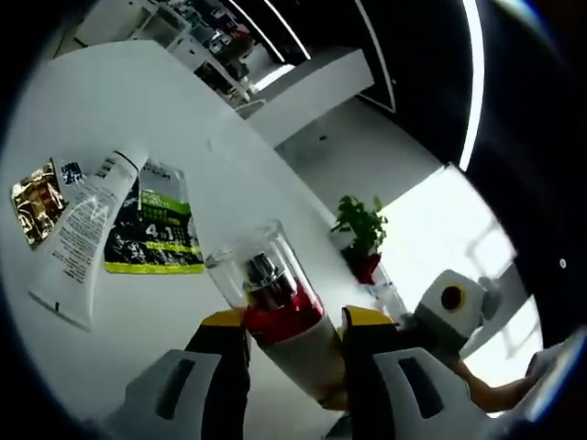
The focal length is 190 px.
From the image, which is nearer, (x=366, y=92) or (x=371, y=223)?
(x=371, y=223)

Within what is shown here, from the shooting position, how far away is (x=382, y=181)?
2645 mm

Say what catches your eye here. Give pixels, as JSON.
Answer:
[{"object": "tube", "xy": [79, 235]}, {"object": "table", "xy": [118, 101]}]

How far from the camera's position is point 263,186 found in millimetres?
571

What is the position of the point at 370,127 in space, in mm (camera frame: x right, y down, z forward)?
(1283, -1645, 3009)

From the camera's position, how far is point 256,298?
8.0 centimetres

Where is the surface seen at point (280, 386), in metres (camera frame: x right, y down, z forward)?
(-0.021, 0.203, 0.173)

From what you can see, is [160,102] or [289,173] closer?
[160,102]

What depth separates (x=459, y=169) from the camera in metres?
2.12

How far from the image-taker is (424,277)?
2.01 m

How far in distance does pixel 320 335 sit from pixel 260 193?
45.3 cm

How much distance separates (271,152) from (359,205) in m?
0.57

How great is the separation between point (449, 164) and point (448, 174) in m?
0.20

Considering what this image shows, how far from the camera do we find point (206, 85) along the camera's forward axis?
0.67 metres

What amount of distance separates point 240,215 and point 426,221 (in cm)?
259.0

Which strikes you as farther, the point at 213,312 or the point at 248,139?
the point at 248,139

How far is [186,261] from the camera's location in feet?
0.60

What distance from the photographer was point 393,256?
228.8cm
